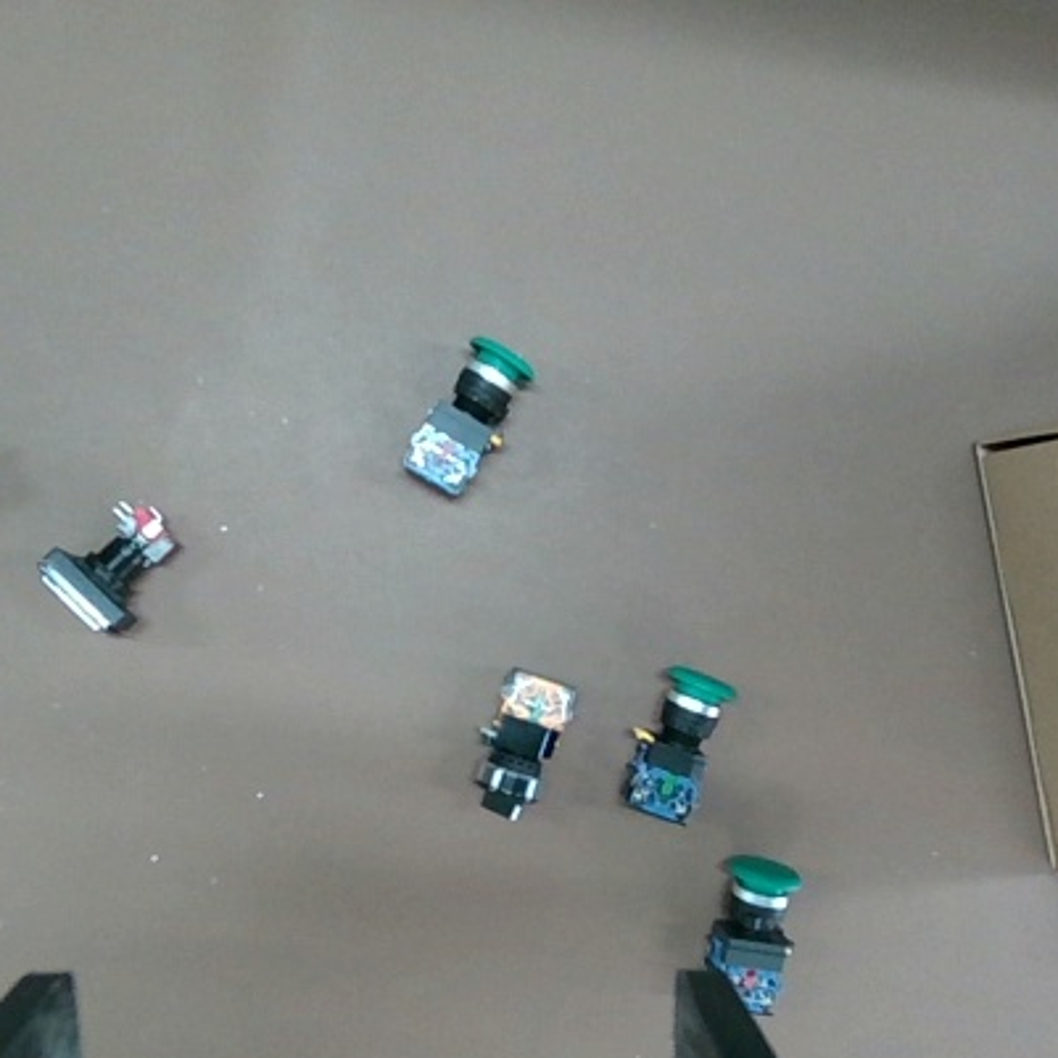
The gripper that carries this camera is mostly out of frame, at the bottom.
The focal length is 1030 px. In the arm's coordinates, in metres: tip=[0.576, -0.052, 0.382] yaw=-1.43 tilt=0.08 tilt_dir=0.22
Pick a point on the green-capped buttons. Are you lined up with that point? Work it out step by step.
Green-capped buttons: pixel (679, 742)
Spot straight below the gripper: (423, 723)
Offset right in the image ≈ 0.135 m
Offset up in the image ≈ -0.010 m
Image right, in the arm's axes = (cos(yaw), sin(yaw)) = (cos(-1.43), sin(-1.43)) = (0.140, -0.990)
Image up, in the arm's axes = (-sin(yaw), cos(yaw)) = (0.990, 0.140)
Move = offset right * image right + offset up * image up = 0.135 * (0.140, -0.990) + (-0.010) * (0.990, 0.140) = (0.009, -0.135) m
Goal = tip + move = (0.576, -0.052) + (0.009, -0.135) = (0.585, -0.187) m
Distance to move = sqrt(0.009^2 + (-0.135)^2) = 0.135 m
Lined up (within 0.02 m)? 0.135 >= 0.02, so no
